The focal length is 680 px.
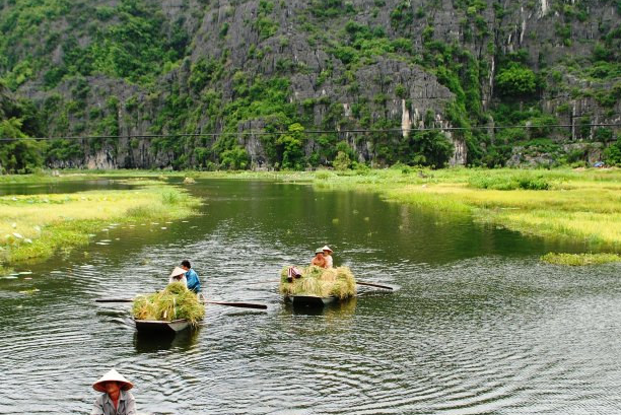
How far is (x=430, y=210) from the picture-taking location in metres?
56.7

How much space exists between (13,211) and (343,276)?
31211mm

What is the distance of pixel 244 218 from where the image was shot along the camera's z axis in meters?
51.8

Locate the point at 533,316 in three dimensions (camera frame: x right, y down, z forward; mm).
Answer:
(7207, 3534, 22591)

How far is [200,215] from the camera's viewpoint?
53799 millimetres

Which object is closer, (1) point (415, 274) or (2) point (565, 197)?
(1) point (415, 274)

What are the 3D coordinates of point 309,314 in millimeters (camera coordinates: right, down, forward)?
(-29, 3515, 22342)

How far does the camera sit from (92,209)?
5116 cm

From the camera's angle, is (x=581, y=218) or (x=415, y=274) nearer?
(x=415, y=274)

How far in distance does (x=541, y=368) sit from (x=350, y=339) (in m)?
5.08

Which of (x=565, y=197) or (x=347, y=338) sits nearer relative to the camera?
(x=347, y=338)

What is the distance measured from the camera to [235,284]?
88.3 feet

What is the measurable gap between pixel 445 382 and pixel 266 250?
67.2 ft

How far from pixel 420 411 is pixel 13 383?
9.23 m

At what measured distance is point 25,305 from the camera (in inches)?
888

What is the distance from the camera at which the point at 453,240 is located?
129 ft

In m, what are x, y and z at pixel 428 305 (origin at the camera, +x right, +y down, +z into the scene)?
(4.08, 3.42, 23.87)

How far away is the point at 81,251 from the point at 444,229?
897 inches

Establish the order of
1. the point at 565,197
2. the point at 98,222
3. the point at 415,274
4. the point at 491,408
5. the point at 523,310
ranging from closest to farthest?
the point at 491,408, the point at 523,310, the point at 415,274, the point at 98,222, the point at 565,197

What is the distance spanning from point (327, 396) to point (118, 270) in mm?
16834

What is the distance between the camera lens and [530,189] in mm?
73580

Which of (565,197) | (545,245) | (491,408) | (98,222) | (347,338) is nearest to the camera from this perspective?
(491,408)

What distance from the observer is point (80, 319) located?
21.0 meters
